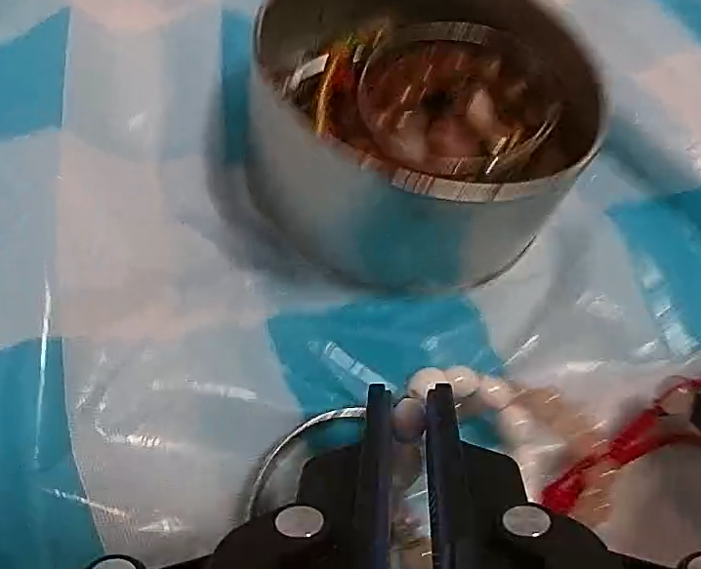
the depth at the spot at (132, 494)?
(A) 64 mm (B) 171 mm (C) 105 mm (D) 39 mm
B

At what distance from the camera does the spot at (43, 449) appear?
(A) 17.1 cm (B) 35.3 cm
A

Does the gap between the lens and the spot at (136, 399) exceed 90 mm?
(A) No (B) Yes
B

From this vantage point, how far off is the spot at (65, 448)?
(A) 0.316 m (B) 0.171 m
B

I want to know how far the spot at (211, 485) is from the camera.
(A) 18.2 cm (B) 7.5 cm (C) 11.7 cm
A

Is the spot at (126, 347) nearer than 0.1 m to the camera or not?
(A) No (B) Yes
A

